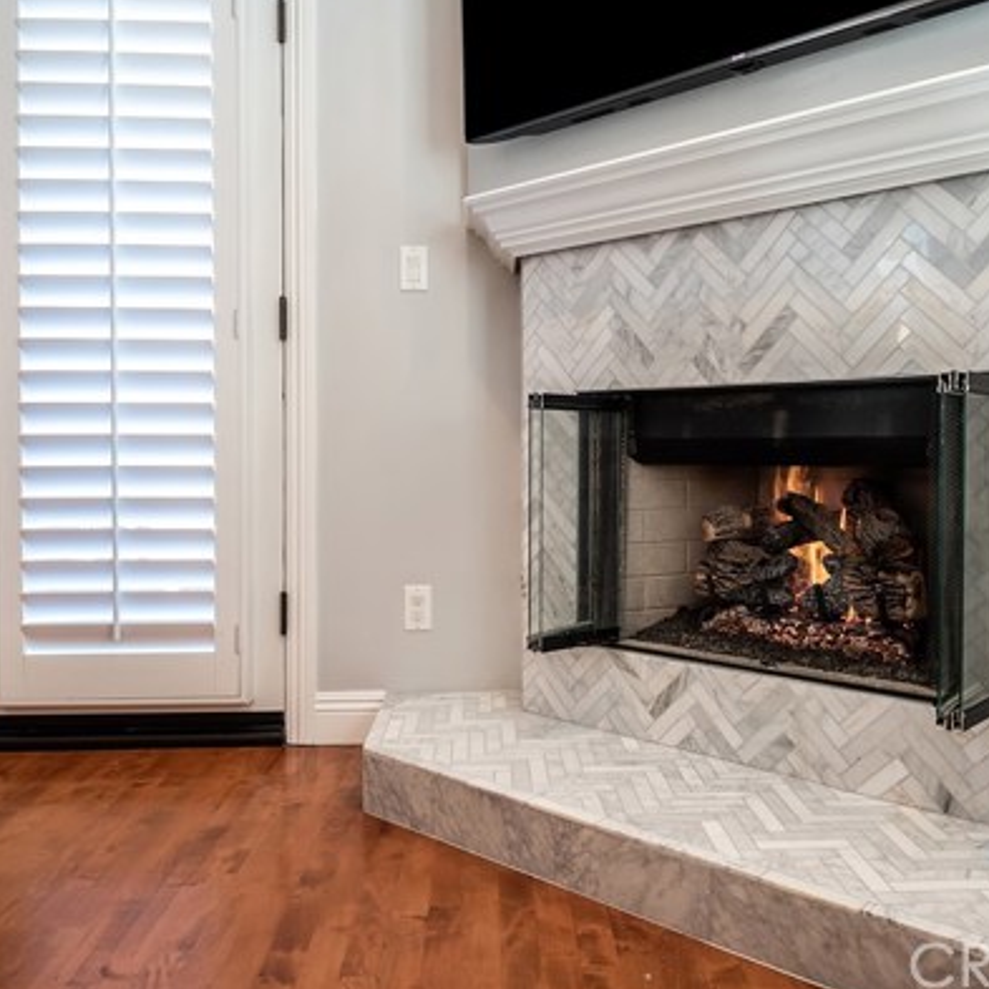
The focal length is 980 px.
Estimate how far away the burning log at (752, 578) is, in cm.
219.3
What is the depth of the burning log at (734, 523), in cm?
225.6
